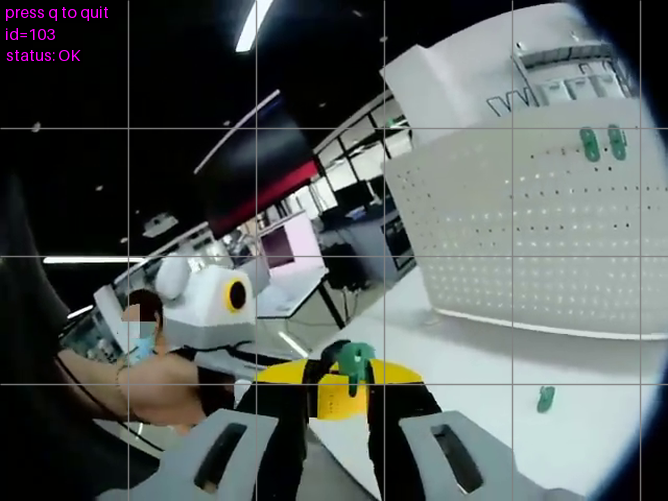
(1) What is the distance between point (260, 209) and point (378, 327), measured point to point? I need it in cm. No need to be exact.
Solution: Approximately 56 centimetres
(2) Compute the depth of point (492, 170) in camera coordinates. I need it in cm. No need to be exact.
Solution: Approximately 25 centimetres
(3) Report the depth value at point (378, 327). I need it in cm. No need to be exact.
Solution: Approximately 56 centimetres
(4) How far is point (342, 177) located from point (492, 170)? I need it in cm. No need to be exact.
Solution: Approximately 508 centimetres
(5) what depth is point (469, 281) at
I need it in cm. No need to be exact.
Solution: Approximately 38 centimetres
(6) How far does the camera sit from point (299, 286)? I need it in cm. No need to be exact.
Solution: Approximately 78 centimetres
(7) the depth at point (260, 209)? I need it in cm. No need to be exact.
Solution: Approximately 75 centimetres
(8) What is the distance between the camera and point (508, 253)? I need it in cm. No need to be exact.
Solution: Approximately 29 centimetres
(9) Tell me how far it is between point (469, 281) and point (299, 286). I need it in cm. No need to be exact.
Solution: Approximately 56 centimetres
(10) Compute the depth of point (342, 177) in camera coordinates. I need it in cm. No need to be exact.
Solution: Approximately 500 centimetres
